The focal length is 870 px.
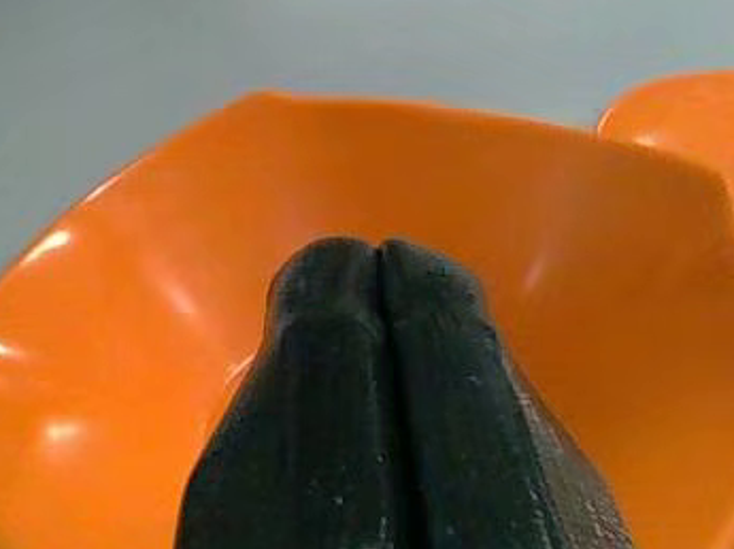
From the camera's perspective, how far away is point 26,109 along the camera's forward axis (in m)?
0.423

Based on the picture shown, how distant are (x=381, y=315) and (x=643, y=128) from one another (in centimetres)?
29.5

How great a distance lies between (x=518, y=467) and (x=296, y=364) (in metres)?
0.019

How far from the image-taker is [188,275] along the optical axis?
25.0 centimetres

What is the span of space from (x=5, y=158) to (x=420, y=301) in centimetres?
35.2

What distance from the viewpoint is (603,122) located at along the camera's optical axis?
0.353m

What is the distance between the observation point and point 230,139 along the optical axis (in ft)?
0.896

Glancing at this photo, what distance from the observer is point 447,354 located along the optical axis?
72 millimetres

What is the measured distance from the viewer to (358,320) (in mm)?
76

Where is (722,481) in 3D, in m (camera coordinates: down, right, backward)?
(0.036, 0.063, -0.162)

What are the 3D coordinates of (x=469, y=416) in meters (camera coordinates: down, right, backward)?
(0.010, 0.007, -0.066)

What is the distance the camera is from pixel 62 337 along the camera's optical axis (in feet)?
0.739

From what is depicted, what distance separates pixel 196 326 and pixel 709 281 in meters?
0.135

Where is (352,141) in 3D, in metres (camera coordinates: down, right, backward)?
(-0.042, -0.005, -0.275)

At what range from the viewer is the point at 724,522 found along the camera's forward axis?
0.151 metres

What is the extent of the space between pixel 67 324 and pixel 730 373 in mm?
160

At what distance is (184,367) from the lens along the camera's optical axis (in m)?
0.243

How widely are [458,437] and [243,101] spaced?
0.231 m
